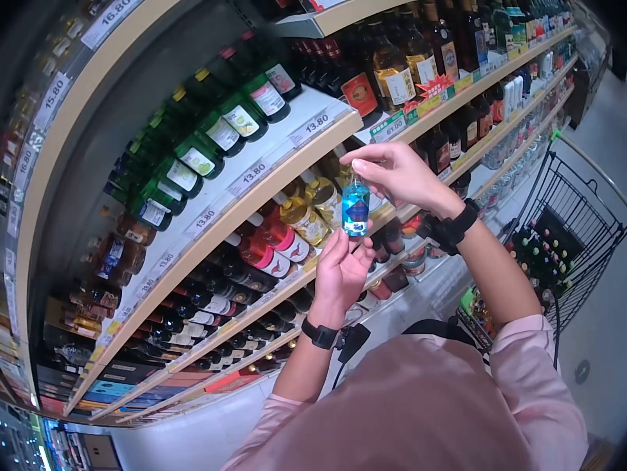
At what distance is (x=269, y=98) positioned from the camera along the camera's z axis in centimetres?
46.4

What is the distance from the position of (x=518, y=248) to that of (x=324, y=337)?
981mm

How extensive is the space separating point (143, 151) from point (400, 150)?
0.563 metres

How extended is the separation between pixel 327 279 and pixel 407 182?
0.584ft

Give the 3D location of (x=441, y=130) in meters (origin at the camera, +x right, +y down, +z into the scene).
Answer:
(0.385, -0.321, 0.610)

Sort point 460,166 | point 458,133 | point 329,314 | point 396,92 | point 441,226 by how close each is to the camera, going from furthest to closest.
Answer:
point 460,166 → point 458,133 → point 396,92 → point 329,314 → point 441,226

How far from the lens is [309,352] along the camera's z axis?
1.230ft

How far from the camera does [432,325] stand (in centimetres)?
53.2

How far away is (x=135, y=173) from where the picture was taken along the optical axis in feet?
1.553

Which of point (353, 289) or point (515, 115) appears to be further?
point (515, 115)

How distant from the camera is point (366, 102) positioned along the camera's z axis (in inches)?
19.83

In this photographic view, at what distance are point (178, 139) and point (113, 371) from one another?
3.808ft

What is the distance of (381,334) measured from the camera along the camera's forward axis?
148.8 centimetres

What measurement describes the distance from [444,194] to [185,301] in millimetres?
749

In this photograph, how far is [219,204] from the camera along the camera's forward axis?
1.450 feet

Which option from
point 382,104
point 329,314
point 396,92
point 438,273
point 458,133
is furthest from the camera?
point 438,273

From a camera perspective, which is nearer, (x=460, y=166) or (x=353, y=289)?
(x=353, y=289)

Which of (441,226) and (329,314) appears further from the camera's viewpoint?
(329,314)

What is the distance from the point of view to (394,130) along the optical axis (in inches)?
19.71

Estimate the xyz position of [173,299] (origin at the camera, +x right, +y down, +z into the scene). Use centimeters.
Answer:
(-43.5, 19.5, 64.3)

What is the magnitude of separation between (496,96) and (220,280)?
45.94 inches

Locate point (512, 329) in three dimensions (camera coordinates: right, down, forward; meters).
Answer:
(0.272, 0.123, 0.228)

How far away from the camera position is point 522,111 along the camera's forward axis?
66.2 centimetres
